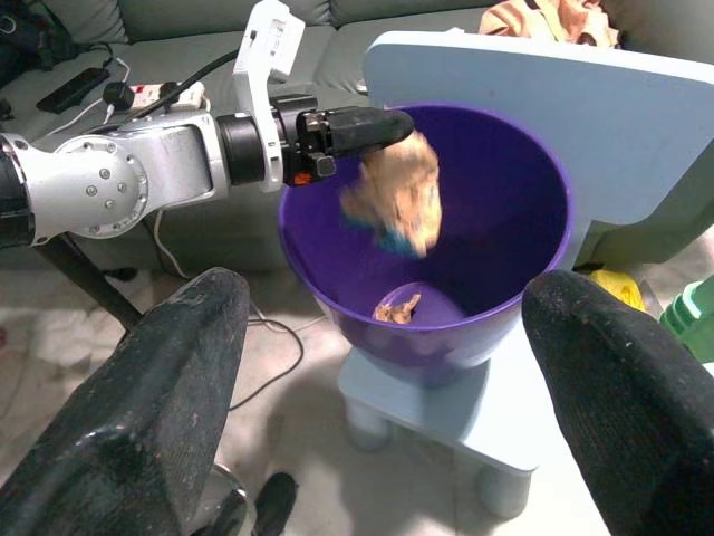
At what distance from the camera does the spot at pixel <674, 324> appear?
approx. 30.7 inches

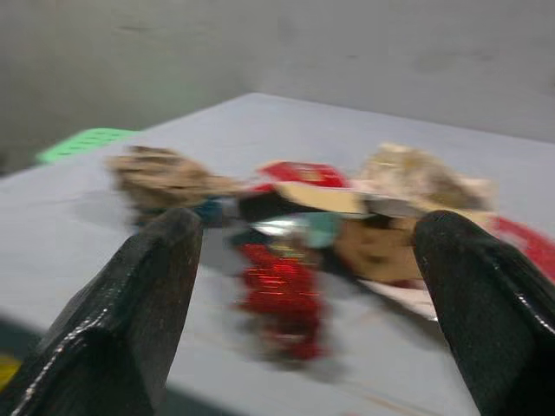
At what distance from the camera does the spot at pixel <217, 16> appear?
approx. 33.8 inches

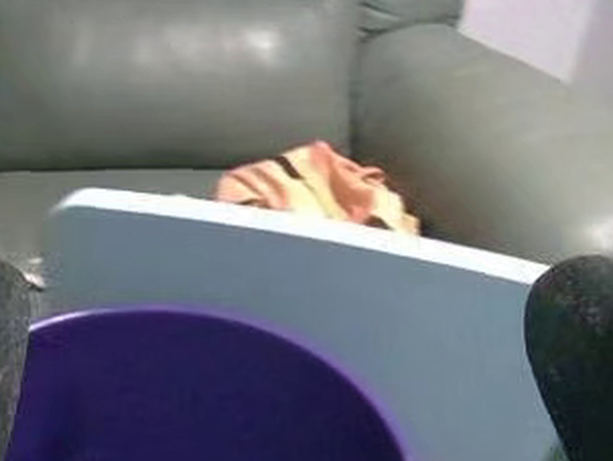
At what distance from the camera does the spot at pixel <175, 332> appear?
approx. 20.2 inches

